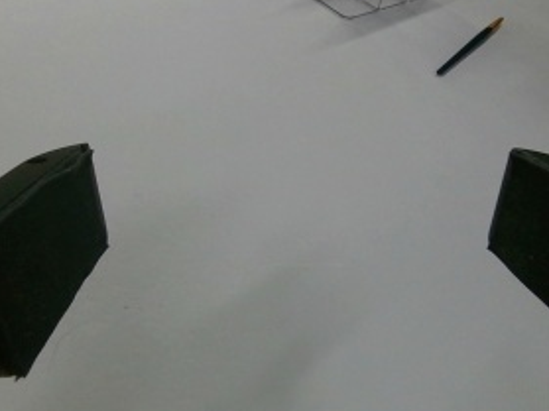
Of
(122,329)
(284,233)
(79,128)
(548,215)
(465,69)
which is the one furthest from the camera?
(465,69)

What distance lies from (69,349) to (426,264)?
0.175 meters

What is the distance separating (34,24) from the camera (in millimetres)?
313

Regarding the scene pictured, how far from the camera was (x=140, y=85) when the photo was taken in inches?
11.30

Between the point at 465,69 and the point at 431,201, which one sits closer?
the point at 431,201

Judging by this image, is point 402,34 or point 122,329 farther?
point 402,34

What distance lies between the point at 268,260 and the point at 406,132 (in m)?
0.147

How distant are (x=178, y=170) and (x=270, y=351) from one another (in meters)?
0.115

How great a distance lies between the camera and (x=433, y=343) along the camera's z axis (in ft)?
0.654

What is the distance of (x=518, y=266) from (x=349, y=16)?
0.355m

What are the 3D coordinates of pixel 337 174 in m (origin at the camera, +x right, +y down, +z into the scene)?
(0.038, -0.019, 0.260)

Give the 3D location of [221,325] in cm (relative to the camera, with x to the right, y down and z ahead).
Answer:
(-2.4, 5.3, 19.0)

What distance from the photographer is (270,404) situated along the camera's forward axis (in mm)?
171

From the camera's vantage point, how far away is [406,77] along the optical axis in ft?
1.118

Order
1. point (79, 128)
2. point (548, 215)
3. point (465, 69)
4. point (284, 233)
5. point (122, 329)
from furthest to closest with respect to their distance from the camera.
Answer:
point (465, 69) > point (79, 128) > point (284, 233) > point (122, 329) > point (548, 215)

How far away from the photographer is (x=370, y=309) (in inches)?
8.07

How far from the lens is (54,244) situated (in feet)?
0.248

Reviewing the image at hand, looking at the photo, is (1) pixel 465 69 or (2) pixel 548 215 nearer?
(2) pixel 548 215

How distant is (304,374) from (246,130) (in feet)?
0.505

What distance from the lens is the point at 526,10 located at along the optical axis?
0.458 m

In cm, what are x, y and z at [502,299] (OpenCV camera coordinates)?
(11.8, 4.9, 22.0)

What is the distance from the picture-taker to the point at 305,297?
204 mm

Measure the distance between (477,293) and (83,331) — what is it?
0.190 meters
